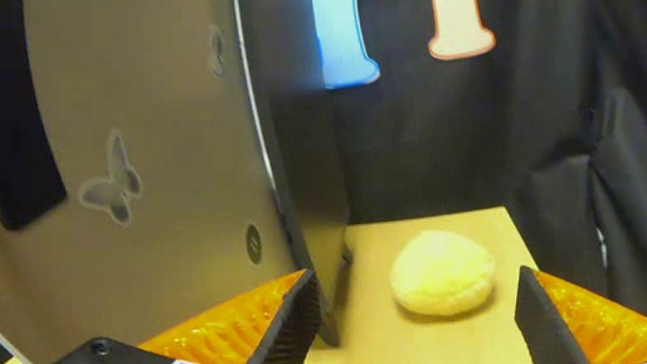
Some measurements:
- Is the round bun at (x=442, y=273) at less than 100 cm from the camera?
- yes
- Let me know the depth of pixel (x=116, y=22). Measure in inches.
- Close to 7.7 in.
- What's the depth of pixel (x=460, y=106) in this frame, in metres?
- It's 0.898 m away.
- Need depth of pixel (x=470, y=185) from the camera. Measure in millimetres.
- The camera is 977 mm from pixel (x=470, y=185).
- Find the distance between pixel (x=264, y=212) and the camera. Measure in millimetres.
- Depth: 399 mm.
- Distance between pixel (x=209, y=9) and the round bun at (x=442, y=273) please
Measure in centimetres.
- 47.4 cm or so.
